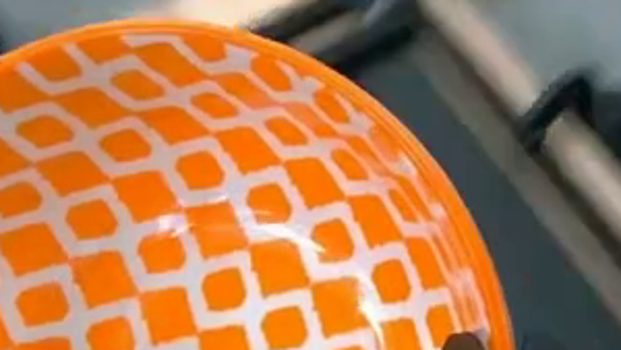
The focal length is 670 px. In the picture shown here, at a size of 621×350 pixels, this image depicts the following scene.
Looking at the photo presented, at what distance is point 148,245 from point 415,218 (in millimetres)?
66

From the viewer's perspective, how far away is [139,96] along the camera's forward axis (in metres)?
0.14

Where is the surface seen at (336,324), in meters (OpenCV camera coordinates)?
(0.006, 0.033, 0.146)

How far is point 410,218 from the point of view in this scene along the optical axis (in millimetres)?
130

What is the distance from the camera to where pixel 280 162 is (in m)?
0.15

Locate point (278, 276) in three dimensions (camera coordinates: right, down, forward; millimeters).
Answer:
(-7, 23, 152)

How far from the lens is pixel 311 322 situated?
0.15 meters

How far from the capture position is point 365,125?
0.12m

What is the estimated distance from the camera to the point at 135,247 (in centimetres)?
16.0

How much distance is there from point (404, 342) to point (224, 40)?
2.72 inches

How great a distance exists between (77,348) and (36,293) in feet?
0.05

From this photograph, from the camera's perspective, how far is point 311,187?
14.6 cm

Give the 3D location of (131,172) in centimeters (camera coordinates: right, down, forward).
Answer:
(-3.9, 0.0, 15.5)

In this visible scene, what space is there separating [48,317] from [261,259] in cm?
4.9

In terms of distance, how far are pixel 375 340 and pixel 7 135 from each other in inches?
3.36

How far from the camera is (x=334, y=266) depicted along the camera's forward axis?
149 millimetres

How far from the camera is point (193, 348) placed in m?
0.15

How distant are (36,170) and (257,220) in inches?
1.84
